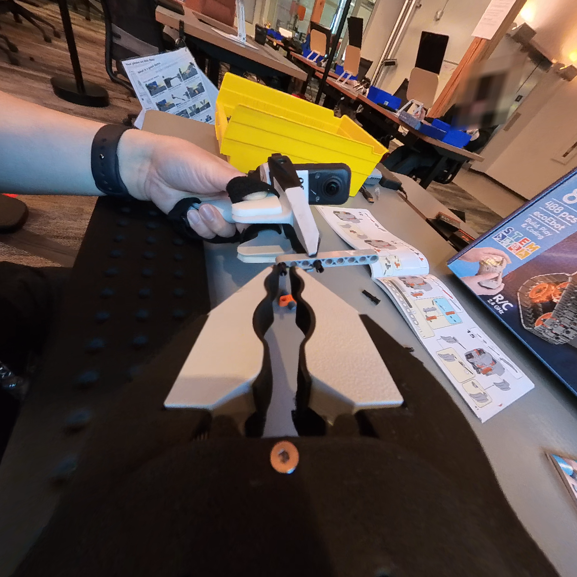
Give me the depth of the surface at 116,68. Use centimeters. 160.0 centimetres
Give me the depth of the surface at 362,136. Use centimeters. 50.7 centimetres
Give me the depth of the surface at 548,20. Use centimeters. 389.5 centimetres
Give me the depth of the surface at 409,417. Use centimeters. 6.1 centimetres
